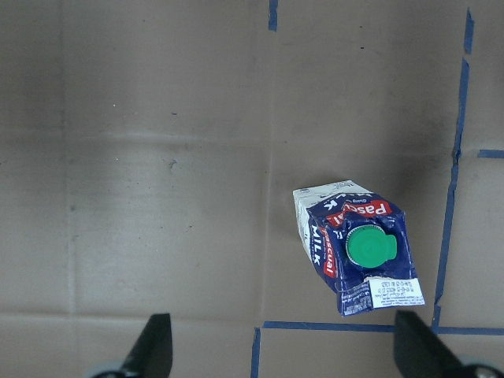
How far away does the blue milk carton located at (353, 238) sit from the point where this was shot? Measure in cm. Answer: 27.8 cm
